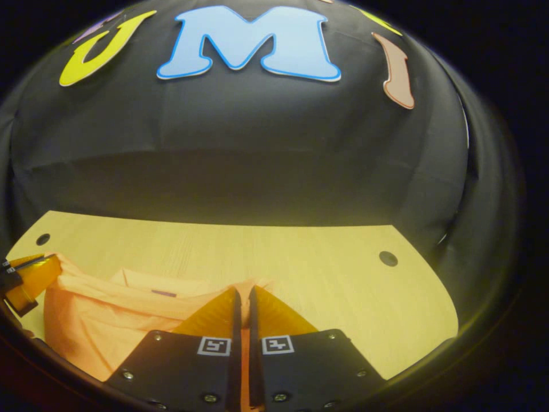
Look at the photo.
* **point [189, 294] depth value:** 20.1 cm
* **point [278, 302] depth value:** 11.1 cm
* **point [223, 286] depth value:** 22.8 cm
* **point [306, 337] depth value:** 6.4 cm
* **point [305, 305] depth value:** 22.0 cm
